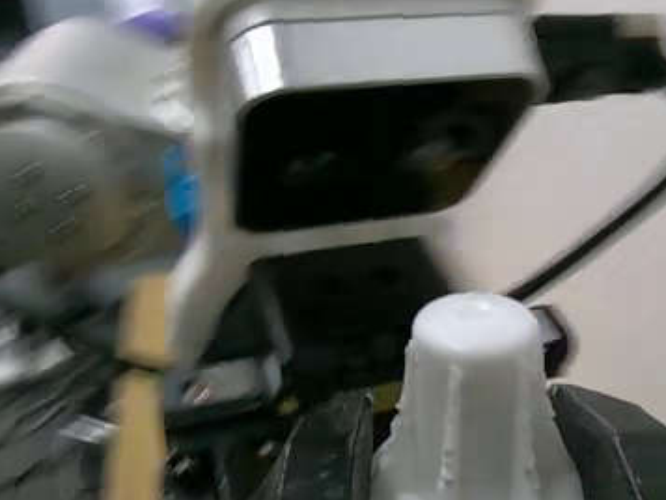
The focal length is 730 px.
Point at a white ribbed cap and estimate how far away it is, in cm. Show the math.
Position in the image: (474, 497)
Opposite edges: (374, 486), (579, 486)
Span in pixels = 579 - 374 = 205 px
Real span ≈ 2.3 cm
Distance from the camera = focal length * real span / span in pixels = 730 * 2.3 / 205 = 8.2 cm
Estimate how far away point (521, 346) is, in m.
0.077
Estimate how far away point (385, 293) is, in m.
0.142
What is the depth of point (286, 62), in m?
0.095
